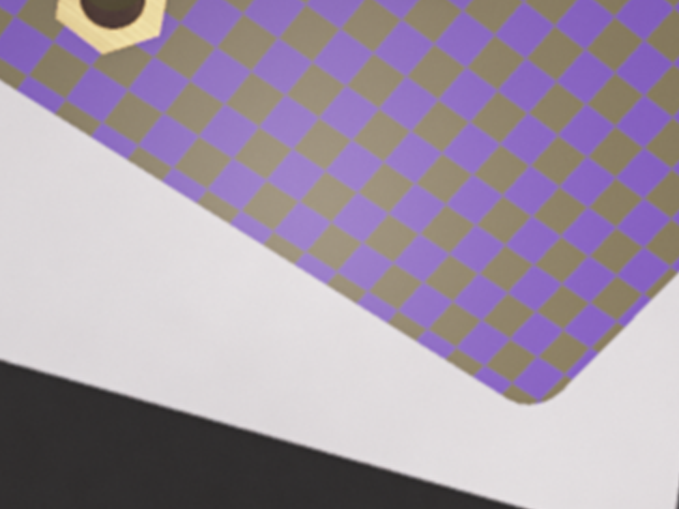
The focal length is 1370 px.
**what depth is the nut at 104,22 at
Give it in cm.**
42.7 cm

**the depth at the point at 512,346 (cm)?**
52.8 cm

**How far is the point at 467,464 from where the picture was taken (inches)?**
21.8 in

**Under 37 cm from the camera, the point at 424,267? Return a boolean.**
False

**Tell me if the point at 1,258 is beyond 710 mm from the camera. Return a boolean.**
False

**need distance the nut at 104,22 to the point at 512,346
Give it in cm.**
20.3 cm

